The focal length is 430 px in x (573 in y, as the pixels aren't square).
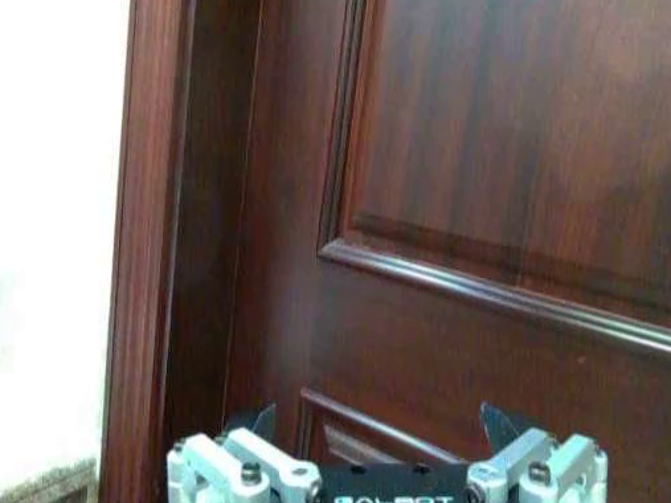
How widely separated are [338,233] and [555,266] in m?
0.230

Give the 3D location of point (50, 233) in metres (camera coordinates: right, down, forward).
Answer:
(-0.373, -0.017, 0.584)

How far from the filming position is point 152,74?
0.468 m

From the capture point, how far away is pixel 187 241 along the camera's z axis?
497mm

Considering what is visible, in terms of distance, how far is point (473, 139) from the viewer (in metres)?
0.428

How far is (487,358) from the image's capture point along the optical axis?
0.419 meters

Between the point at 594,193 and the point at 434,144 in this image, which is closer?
the point at 594,193

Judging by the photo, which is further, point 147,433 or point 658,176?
point 147,433

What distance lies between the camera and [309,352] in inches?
20.27

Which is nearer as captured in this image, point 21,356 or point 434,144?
point 434,144

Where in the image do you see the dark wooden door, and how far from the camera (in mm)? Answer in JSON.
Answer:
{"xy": [565, 188], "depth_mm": 388}

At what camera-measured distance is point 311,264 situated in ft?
1.682

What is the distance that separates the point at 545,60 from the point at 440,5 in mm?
115

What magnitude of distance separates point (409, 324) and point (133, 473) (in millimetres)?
342

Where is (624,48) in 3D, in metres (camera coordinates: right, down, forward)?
(0.253, -0.133, 0.367)

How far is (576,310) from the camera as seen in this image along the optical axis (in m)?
0.382

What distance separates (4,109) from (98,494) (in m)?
0.430

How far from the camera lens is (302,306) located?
20.42 inches
